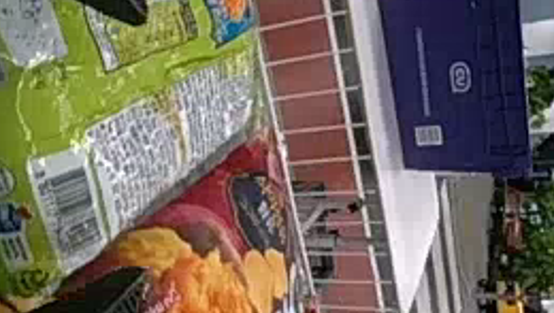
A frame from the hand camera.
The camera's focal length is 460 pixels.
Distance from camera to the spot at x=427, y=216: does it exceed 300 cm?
no
